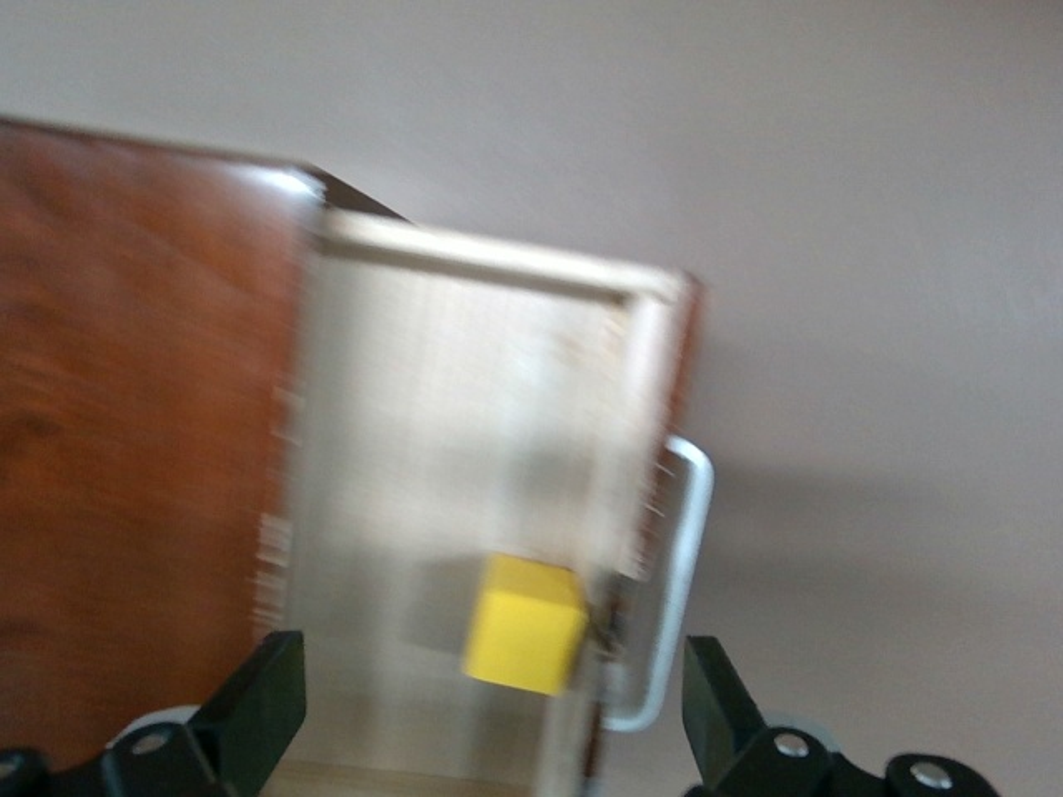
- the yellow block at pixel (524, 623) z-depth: 31.2 cm
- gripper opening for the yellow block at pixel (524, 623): 5.5 cm
